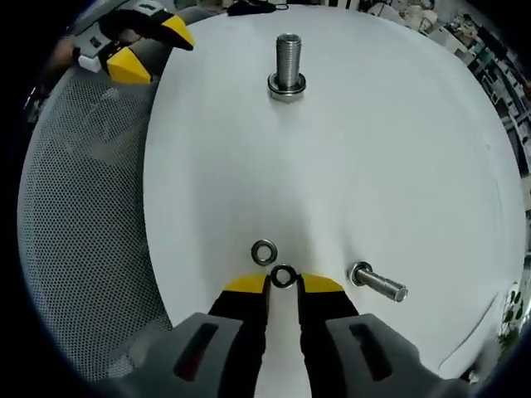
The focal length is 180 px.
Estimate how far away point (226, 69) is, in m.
0.169
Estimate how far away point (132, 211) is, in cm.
14.7
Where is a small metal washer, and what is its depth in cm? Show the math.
Location: (262, 261)
Edges: (252, 258), (276, 246)
Apparent size = sqrt((276 - 252)^2 + (258 - 246)^2) = 27 px
Physical size: about 2.0 cm
Depth = focal length * physical size / apparent size = 180 * 2.0 / 27 = 13.3 cm
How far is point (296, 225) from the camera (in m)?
0.130
